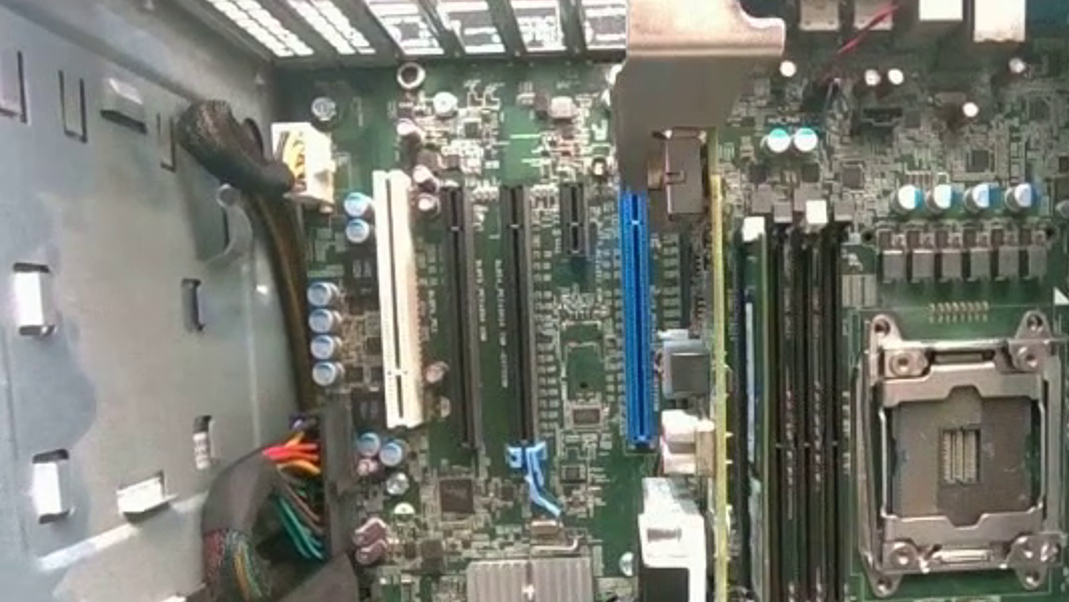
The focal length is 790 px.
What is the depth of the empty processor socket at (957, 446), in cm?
28.9
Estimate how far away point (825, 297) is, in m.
0.28
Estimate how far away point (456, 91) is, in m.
0.27
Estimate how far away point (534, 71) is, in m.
0.27
